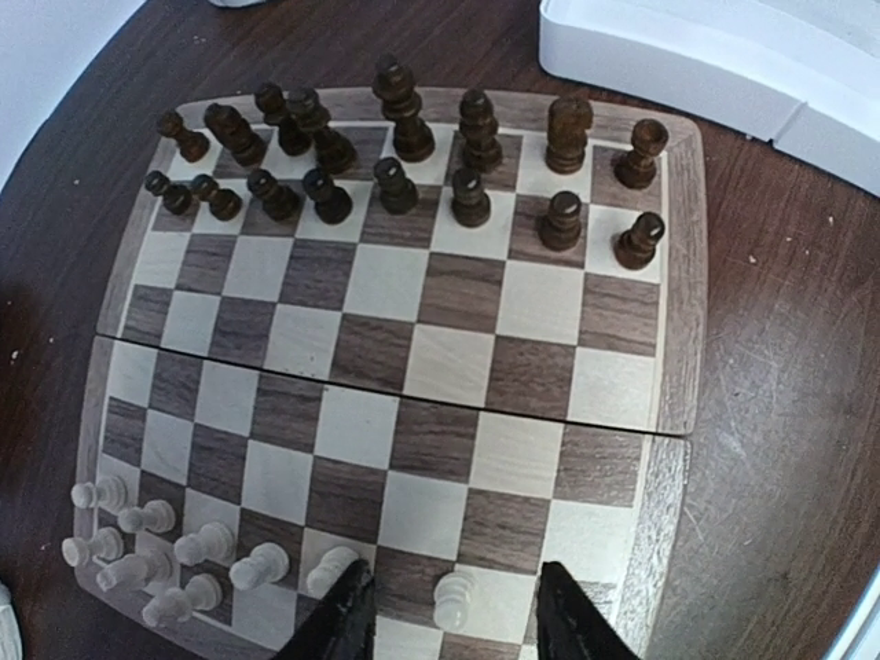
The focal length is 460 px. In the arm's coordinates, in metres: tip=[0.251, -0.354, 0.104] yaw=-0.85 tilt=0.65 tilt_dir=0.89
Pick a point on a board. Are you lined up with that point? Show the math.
Board: at (420, 305)
Where the gripper would land if lowered straight down: (481, 529)
Error right in the image ~ -0.022 m
Error up in the image ~ 0.084 m
Image right, in the arm's axes = (cos(yaw), sin(yaw)) = (cos(-0.85), sin(-0.85)) = (0.660, -0.751)
Image up, in the arm's axes = (-sin(yaw), cos(yaw)) = (0.751, 0.660)
Move = error right * image right + error up * image up = -0.022 * (0.660, -0.751) + 0.084 * (0.751, 0.660) = (0.049, 0.072) m
New position = tip + move = (0.251, -0.354) + (0.049, 0.072) = (0.300, -0.282) m
Length of the move = sqrt(0.049**2 + 0.072**2) = 0.087 m
Lined up (within 0.02 m)? 0.087 >= 0.02, so no
